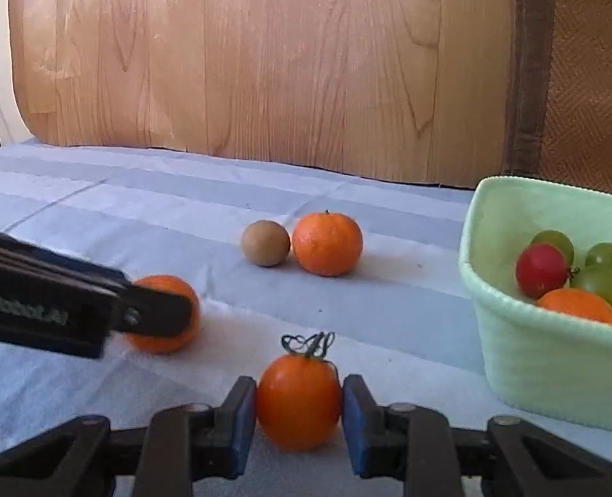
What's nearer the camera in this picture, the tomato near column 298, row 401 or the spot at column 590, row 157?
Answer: The tomato near column 298, row 401 is the nearer one.
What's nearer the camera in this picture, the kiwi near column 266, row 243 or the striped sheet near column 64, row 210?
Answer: The kiwi is the nearer one.
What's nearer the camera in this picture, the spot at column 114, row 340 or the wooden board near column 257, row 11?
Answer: The spot at column 114, row 340 is the nearer one.
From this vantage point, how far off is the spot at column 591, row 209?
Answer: Somewhere near 26.1cm.
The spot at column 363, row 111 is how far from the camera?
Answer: The spot at column 363, row 111 sits about 45.8cm away.
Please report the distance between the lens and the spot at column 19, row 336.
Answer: About 10.6cm.
